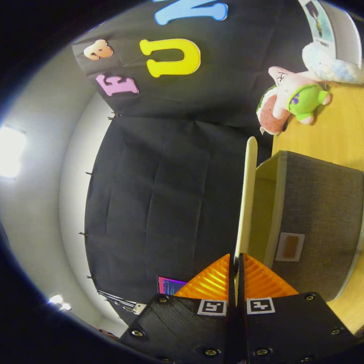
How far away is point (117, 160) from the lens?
1327 mm

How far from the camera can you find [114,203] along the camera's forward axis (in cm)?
122.0

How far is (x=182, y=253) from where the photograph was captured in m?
1.040

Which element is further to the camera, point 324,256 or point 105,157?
point 105,157

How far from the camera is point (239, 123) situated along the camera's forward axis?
1.012 m

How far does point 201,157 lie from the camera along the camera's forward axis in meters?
1.169

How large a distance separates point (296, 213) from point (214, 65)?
2.542ft

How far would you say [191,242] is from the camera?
1046mm

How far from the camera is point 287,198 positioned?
15.0 centimetres

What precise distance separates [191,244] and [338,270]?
3.281ft

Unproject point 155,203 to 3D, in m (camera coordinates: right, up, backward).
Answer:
(-0.196, -0.168, -1.157)

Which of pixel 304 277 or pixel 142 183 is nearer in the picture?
pixel 304 277

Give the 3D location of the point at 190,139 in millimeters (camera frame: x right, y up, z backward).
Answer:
(45, 369, -1225)

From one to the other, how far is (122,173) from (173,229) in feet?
2.079

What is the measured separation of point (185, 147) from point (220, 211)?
0.583 meters

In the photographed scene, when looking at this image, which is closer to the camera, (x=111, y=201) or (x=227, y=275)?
(x=227, y=275)

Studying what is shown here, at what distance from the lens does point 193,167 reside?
1.164 m
